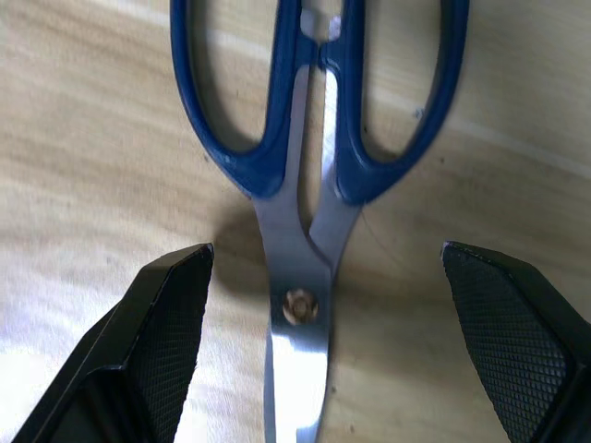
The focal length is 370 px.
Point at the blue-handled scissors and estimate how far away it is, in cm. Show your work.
Location: (302, 260)
Edge pixels: (319, 45), (319, 421)
Size in pixels = 421 - 45 = 376 px
True size: about 11.3 cm
Depth = focal length * true size / size in pixels = 370 * 11.3 / 376 = 11.1 cm
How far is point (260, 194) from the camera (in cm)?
10.4
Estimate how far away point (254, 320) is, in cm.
11.1
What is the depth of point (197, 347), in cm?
9.0
